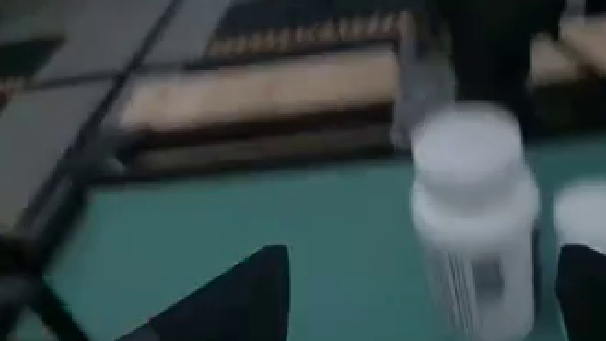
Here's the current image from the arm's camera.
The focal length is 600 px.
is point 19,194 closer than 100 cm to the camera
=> No
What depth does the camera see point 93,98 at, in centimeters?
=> 261.7 cm
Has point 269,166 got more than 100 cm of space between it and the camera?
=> No
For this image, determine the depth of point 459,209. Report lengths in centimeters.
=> 27.2 cm
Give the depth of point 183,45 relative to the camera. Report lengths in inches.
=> 108.4 in
